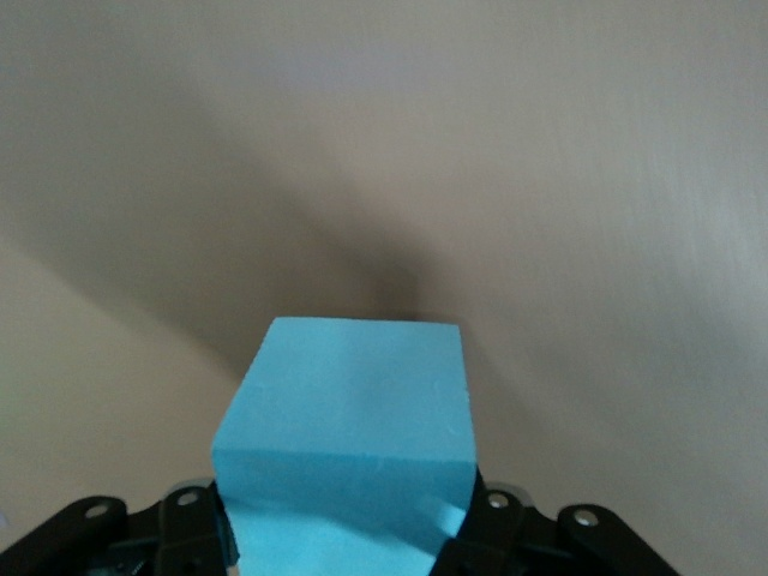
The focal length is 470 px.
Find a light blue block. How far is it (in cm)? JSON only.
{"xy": [345, 438], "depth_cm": 10.7}
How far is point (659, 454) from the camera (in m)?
0.185
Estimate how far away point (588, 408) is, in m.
0.181
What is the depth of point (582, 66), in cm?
13.3
